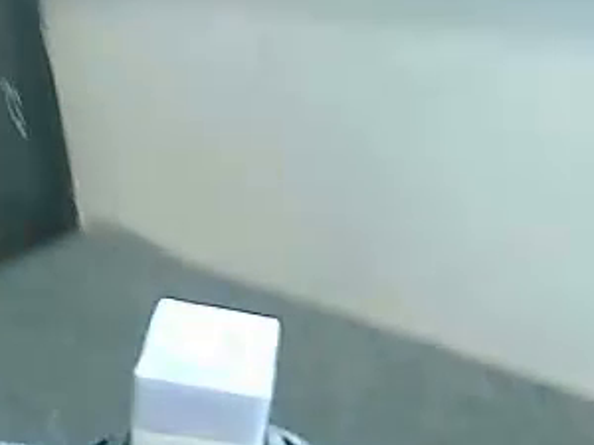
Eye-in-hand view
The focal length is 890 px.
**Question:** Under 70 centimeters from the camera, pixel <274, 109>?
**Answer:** Yes.

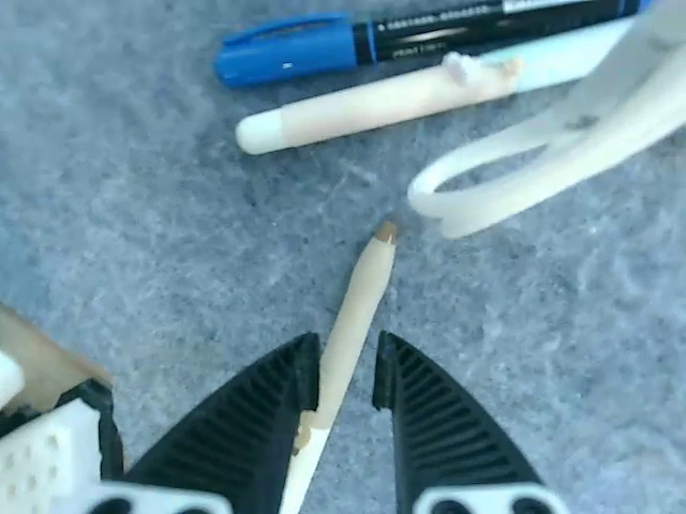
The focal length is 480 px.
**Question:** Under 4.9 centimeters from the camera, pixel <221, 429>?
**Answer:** No.

